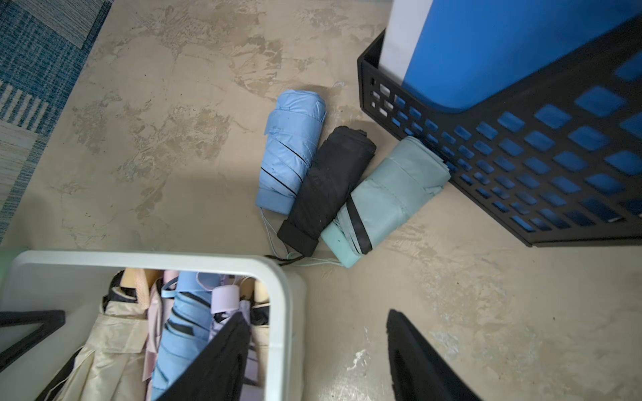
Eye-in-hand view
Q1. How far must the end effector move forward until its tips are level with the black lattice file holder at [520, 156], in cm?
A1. 10.8 centimetres

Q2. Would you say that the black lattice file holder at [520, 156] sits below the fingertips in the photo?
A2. No

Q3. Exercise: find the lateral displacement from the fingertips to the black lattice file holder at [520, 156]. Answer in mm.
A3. Right: 156 millimetres

